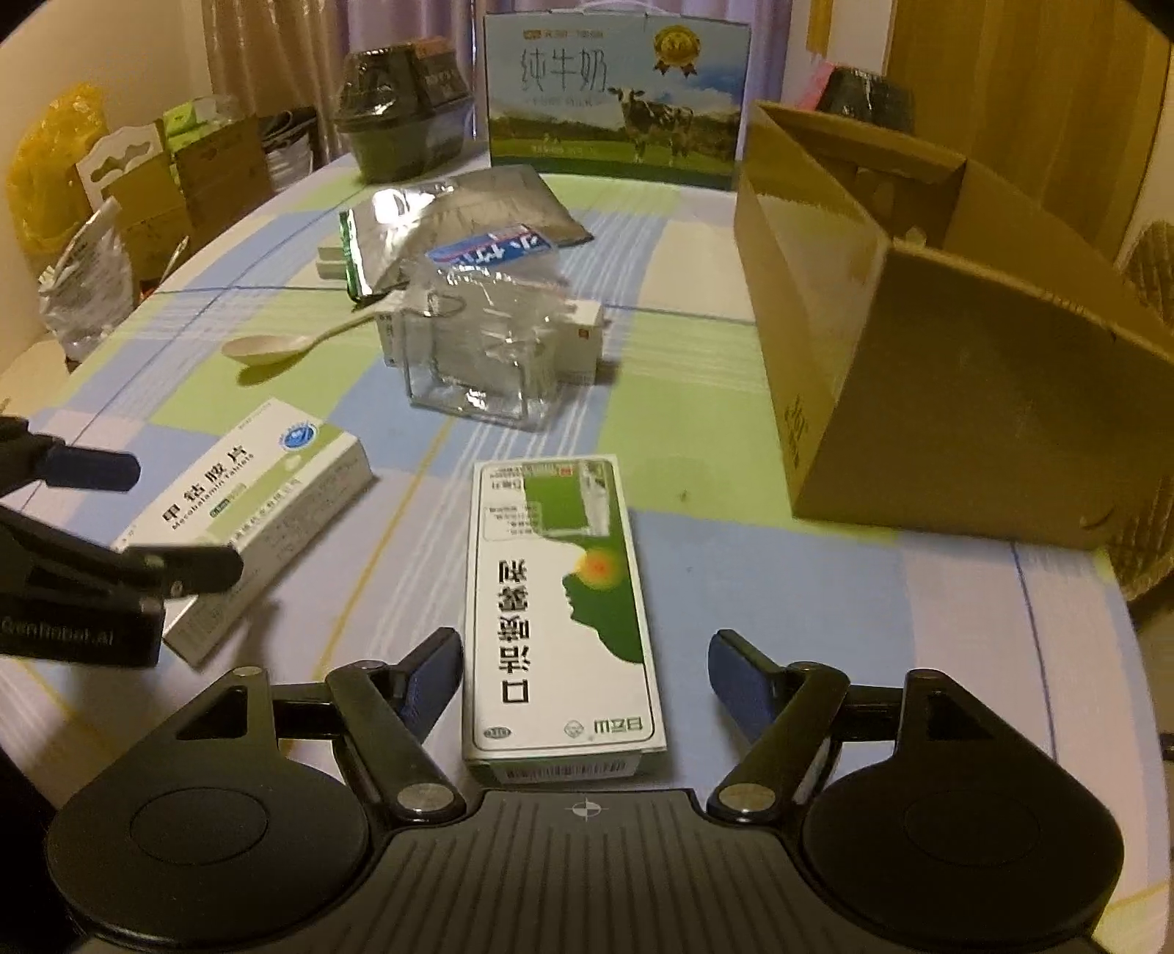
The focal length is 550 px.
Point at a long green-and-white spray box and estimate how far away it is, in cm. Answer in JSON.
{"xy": [560, 608], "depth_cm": 14.9}
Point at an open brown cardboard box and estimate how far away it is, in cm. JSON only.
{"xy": [946, 351], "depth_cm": 15.5}
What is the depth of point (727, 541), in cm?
22.4
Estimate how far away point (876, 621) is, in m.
0.198
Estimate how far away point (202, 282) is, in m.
0.403
